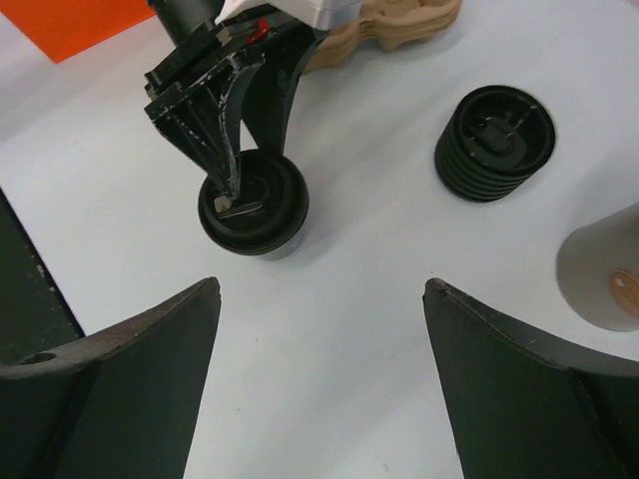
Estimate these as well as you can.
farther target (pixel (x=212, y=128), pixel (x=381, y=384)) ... pixel (x=381, y=384)
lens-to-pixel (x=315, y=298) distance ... 384 mm
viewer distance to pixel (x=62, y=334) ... 391 mm
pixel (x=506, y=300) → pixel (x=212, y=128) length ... 302 mm
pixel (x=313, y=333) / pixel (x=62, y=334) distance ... 255 mm
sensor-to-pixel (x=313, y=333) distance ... 376 mm
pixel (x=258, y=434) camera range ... 357 mm
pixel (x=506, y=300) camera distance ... 369 mm
